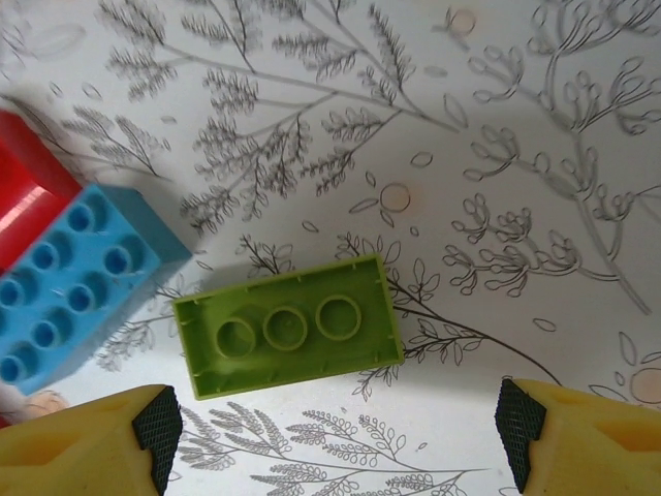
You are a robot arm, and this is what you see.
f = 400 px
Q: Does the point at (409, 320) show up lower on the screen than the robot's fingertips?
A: No.
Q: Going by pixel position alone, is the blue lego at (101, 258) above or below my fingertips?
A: The blue lego at (101, 258) appears above the fingertips in the picture.
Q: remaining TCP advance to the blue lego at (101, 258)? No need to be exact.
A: About 3 cm, forward only.
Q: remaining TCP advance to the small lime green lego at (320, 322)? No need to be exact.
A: About 3 cm, forward only.
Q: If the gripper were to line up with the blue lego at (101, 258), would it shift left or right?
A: The answer is left.
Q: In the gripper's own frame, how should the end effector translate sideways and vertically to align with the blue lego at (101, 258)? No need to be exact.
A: Move 7 cm to the left and 2 cm up.
